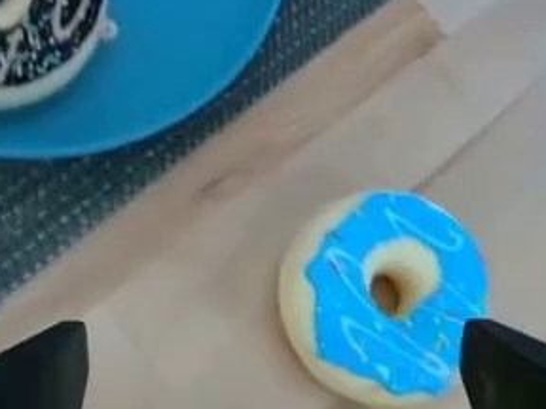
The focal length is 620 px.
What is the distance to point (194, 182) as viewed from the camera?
244 millimetres

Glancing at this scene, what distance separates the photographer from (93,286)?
22.1 cm

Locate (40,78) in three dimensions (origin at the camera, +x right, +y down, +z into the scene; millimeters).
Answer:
(-78, -42, 203)

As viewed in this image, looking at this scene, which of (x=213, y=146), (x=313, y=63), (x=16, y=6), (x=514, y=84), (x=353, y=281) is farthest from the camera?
(x=514, y=84)

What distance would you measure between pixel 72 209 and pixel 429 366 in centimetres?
14.3

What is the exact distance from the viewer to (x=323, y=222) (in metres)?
0.231

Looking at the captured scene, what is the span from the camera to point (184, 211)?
239mm

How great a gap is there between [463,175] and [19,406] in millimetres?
243

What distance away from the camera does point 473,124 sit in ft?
0.962

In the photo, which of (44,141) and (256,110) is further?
(256,110)

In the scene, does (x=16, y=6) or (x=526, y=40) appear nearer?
(x=16, y=6)

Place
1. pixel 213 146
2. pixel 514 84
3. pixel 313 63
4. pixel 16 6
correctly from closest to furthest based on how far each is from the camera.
pixel 16 6
pixel 213 146
pixel 313 63
pixel 514 84

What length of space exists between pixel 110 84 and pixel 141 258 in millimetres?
67

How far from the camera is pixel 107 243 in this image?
8.93 inches

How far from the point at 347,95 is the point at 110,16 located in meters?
0.105

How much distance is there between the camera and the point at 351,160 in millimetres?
268

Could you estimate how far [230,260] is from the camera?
24.1cm

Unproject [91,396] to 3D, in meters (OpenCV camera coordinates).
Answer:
(-0.065, 0.069, 0.212)

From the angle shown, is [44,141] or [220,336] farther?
[220,336]

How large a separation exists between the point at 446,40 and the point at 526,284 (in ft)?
0.390

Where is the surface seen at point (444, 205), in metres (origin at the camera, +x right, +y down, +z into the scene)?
(0.075, 0.001, 0.278)

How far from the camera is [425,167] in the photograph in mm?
279

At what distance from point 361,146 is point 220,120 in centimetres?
6.3
